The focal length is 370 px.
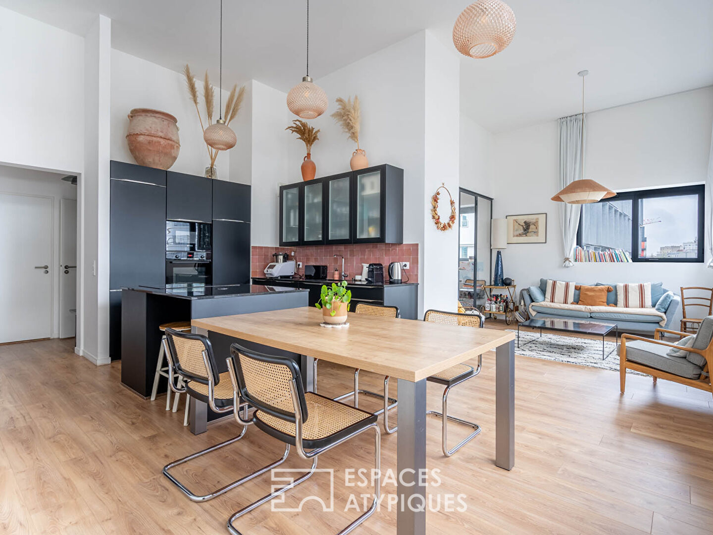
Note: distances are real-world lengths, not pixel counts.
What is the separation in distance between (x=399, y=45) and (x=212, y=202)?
3.10 m

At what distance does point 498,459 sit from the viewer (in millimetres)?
2042

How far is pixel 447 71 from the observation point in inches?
179

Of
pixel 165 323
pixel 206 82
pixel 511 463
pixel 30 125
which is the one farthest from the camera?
pixel 206 82

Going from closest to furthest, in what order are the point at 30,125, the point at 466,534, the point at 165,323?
the point at 466,534, the point at 165,323, the point at 30,125

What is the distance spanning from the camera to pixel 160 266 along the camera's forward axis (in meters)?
4.62

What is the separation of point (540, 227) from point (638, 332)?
7.74 ft

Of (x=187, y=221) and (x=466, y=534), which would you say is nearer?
(x=466, y=534)

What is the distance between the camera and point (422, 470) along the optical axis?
4.39 ft

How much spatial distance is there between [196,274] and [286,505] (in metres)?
3.86

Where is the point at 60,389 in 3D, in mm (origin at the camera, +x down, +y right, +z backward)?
(1061, -2578, -3369)

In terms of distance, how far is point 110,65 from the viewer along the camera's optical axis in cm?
459

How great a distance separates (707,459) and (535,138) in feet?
20.1

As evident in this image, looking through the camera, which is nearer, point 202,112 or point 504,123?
point 202,112

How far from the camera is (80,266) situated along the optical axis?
15.1 ft

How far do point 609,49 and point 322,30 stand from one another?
343 cm

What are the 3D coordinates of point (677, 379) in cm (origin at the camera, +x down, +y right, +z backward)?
(86, 248, -281)

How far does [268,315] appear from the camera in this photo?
8.49ft

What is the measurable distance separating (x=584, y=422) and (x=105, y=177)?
5103mm

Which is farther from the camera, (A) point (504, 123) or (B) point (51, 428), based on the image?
(A) point (504, 123)

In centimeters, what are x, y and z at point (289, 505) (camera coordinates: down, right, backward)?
(111, -31, -177)

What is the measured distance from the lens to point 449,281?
4.70 m

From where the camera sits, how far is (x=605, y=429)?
250 cm
